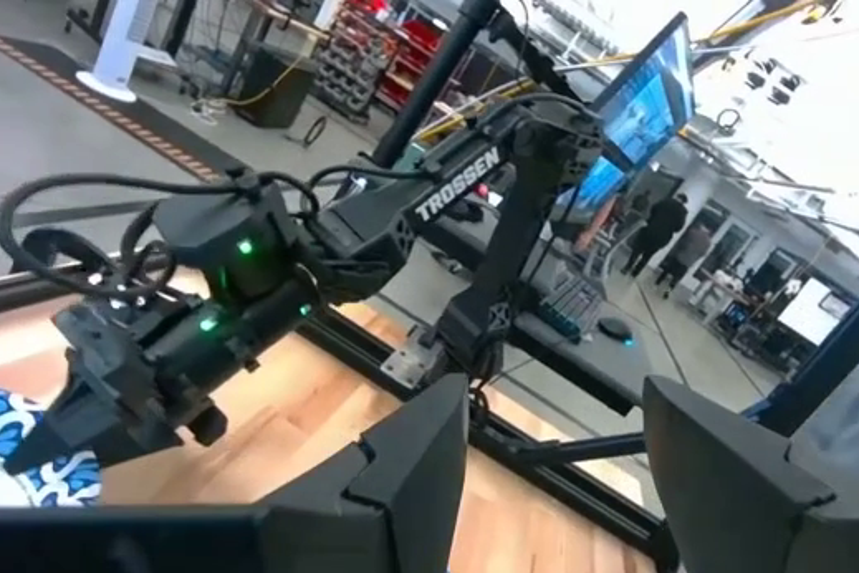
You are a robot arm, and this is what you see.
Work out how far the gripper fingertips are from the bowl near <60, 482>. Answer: approx. 437 millimetres
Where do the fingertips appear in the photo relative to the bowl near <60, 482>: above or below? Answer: above
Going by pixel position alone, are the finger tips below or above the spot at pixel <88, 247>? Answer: below
